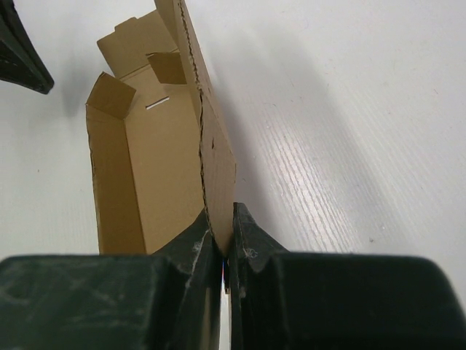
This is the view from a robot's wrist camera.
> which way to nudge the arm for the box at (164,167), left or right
left
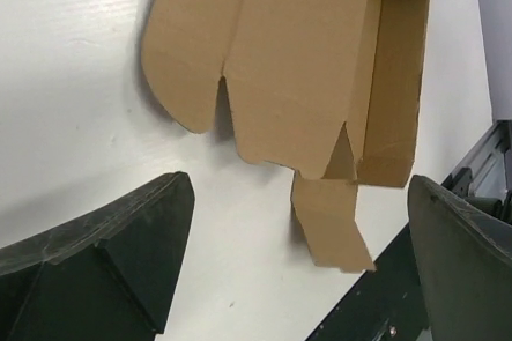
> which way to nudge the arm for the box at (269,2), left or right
left
